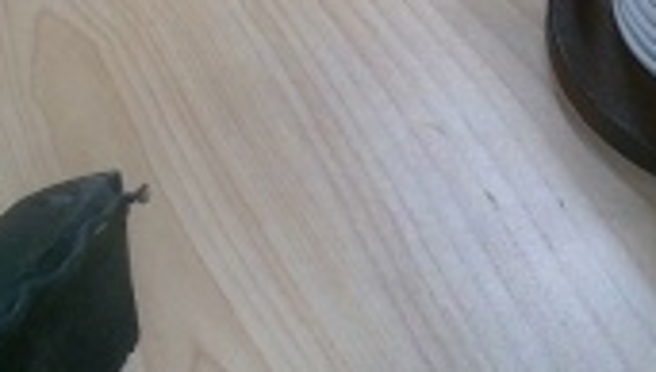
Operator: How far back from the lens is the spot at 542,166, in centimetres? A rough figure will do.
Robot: 21 centimetres
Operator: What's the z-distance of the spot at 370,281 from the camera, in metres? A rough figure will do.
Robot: 0.20 metres
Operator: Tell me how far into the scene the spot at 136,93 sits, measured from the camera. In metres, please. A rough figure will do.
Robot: 0.24 metres
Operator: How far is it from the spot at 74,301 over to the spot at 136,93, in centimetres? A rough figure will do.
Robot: 17 centimetres
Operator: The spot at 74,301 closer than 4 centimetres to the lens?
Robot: no
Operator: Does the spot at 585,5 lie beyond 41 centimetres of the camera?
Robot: no
